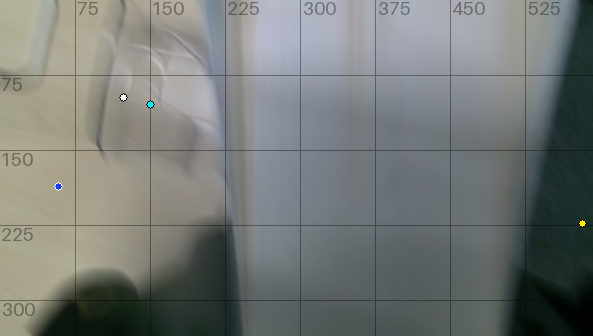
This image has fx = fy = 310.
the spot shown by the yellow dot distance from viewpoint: 87.6 cm
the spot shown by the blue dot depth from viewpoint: 30.3 cm
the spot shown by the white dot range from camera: 30.2 cm
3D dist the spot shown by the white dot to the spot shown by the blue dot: 11.2 cm
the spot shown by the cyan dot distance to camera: 29.9 cm
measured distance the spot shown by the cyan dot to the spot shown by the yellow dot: 115.4 cm
